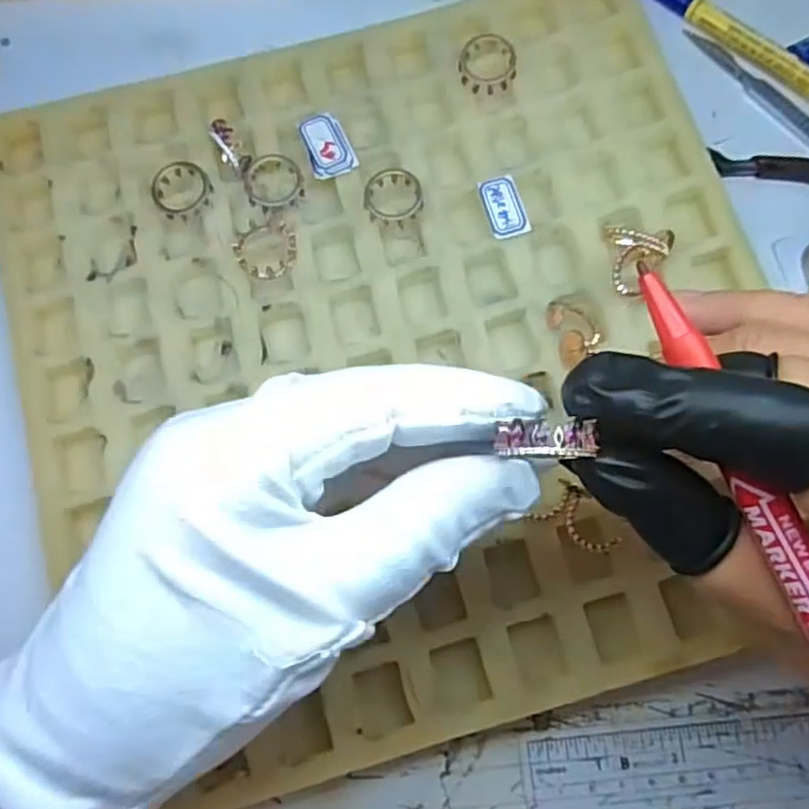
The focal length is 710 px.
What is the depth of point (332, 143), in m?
0.271
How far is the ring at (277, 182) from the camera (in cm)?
26.5
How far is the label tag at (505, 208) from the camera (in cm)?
26.5
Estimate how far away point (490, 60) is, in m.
0.275
